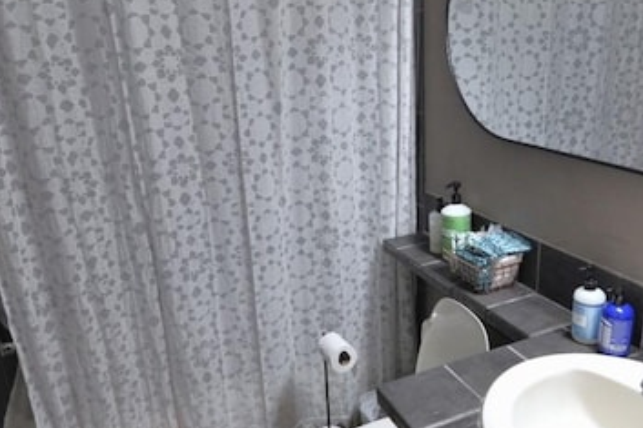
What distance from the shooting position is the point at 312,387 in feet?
7.31

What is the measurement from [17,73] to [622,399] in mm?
1687

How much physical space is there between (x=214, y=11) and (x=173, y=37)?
0.14 metres

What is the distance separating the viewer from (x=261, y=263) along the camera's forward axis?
1.97 meters

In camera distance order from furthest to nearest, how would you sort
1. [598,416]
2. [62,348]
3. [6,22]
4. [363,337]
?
[363,337] > [62,348] > [6,22] > [598,416]

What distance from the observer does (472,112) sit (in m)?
1.73

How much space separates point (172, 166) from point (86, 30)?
44cm

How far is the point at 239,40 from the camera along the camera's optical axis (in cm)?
176

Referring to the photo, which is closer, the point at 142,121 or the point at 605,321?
the point at 605,321

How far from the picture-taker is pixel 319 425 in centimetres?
229

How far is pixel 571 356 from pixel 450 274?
1.87 feet

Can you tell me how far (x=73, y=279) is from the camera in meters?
1.79

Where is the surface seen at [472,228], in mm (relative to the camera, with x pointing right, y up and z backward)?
(499, -48, -1837)

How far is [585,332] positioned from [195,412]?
139cm

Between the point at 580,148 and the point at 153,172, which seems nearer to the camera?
the point at 580,148

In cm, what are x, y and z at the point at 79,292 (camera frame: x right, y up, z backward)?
(-73, -24, -181)

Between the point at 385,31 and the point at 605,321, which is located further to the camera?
the point at 385,31

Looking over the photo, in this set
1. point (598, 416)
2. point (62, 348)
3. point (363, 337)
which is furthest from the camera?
point (363, 337)

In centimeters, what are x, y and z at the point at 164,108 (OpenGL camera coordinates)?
(-46, 31, -174)

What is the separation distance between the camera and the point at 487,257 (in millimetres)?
1568

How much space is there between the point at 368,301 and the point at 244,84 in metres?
0.93

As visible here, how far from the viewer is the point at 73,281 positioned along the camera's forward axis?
1.79m

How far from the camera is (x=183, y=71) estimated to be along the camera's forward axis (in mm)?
1732
